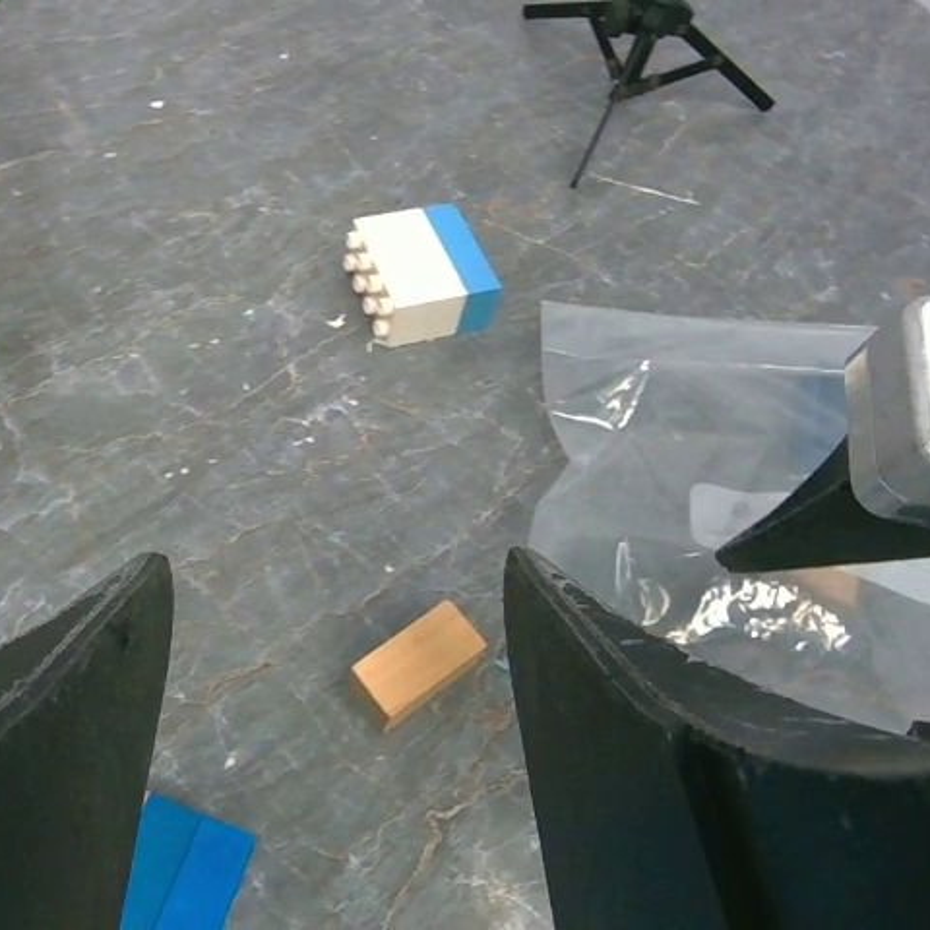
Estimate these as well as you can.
Is the blue strip near (479, 279) to your left, gripper-wise?
Answer:
no
Along the approach direction, how far is the blue strip near (479, 279) past the fingertips (inches)? Roughly is fine.
Answer:
Still 10 inches.
